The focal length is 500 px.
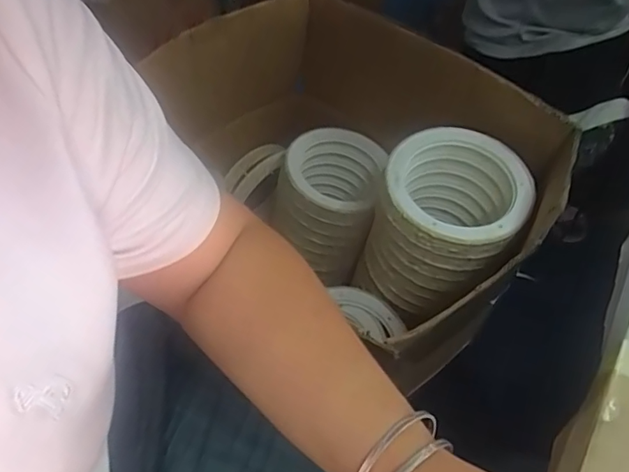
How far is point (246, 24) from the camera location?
766 millimetres

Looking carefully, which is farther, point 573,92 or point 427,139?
point 573,92

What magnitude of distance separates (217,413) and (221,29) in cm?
56.8

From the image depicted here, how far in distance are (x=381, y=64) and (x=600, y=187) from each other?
398 mm

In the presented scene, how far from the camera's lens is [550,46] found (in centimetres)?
77.1

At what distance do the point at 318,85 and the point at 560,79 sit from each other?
43.0cm

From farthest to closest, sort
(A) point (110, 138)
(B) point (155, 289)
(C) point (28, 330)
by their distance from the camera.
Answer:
(B) point (155, 289) > (A) point (110, 138) > (C) point (28, 330)

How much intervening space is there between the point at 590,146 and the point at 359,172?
1.357ft

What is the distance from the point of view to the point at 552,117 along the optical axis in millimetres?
647

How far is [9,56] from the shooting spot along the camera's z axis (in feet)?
0.524

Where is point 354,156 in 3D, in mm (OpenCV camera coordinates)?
(78, -156, 977)

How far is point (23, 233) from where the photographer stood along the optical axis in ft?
0.567

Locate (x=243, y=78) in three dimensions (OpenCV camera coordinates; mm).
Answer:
(-125, -277, 875)

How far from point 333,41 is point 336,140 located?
17.6cm

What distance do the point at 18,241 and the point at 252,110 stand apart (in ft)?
2.627

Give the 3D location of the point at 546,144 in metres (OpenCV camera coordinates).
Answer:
(0.326, -0.129, 0.701)

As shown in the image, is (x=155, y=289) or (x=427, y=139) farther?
(x=427, y=139)

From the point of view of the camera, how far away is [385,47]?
803 millimetres

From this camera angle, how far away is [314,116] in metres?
1.011

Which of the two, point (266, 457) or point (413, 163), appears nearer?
point (266, 457)

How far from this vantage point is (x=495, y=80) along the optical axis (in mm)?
693

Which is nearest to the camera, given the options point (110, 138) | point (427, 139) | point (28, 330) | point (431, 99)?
point (28, 330)

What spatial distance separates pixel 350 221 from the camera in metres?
0.855
